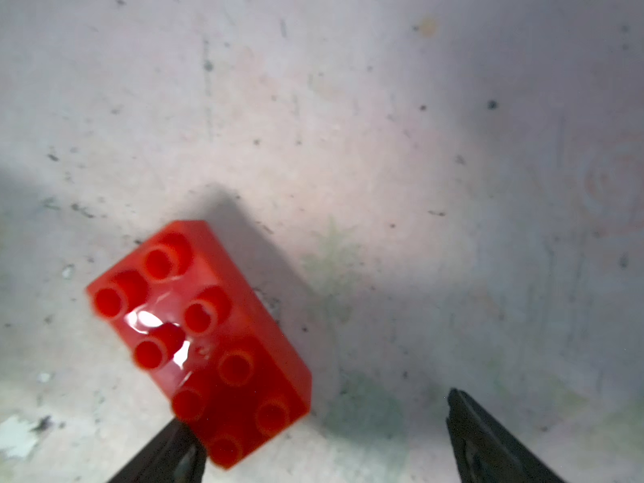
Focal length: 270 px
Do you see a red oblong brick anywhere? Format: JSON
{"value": true}
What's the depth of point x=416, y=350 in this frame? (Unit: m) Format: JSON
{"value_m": 0.099}
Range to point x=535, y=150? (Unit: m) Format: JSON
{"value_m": 0.097}
